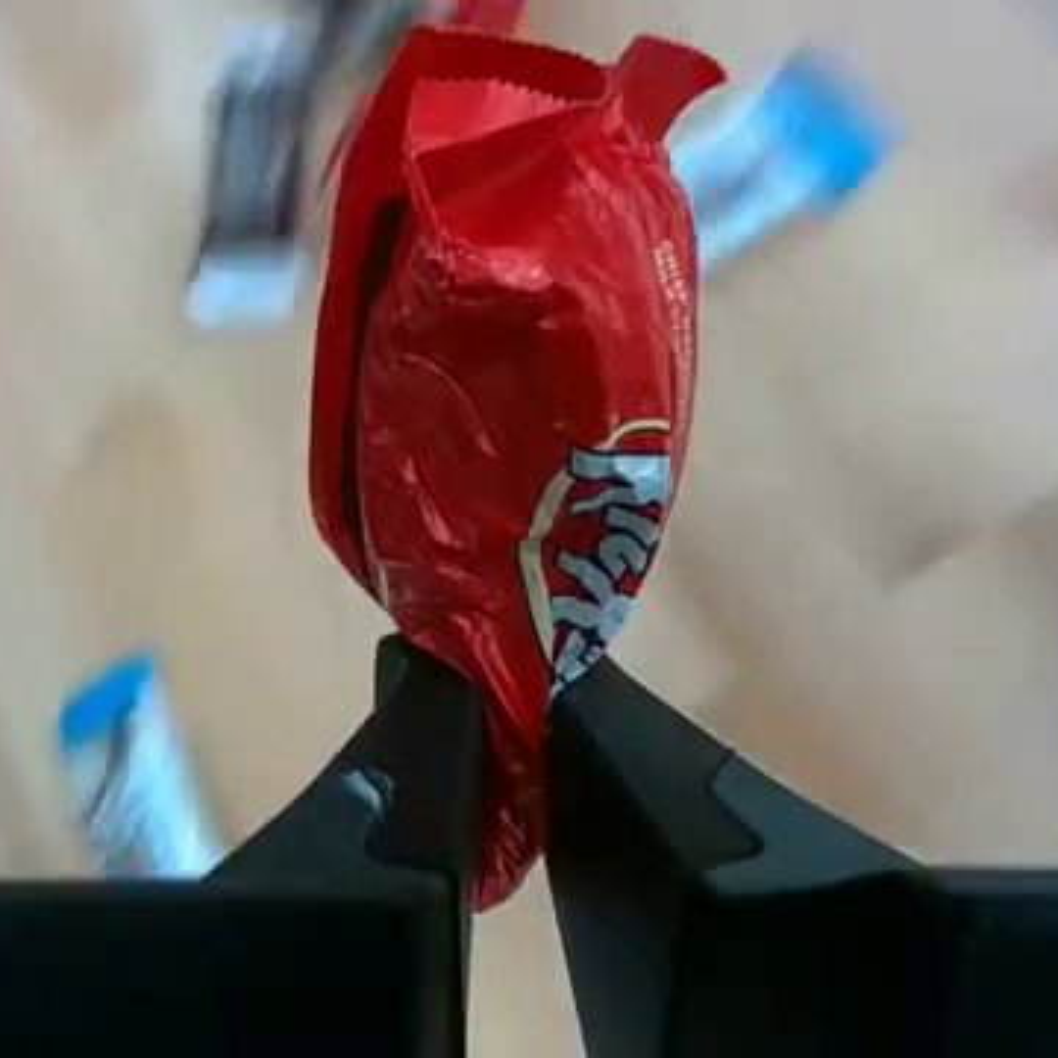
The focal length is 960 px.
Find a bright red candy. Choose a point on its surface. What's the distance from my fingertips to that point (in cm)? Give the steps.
Where the fingertips would meet: pixel (527, 688), depth ~ 10.9 cm
Bright red candy: pixel (506, 442), depth ~ 8.9 cm
Forward = object depth - fingertip depth = 8.9 - 10.9 = -2.0 cm
Right of the fingertips ~ -0.4 cm
Down from the fingertips ~ -2.6 cm
Distance = sqrt(forward**2 + right**2 + down**2) = sqrt((-2.0)**2 + (-0.4)**2 + (-2.6)**2) = 3.3 cm
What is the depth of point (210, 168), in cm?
27.3
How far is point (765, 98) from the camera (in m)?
0.237
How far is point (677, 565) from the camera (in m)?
0.229
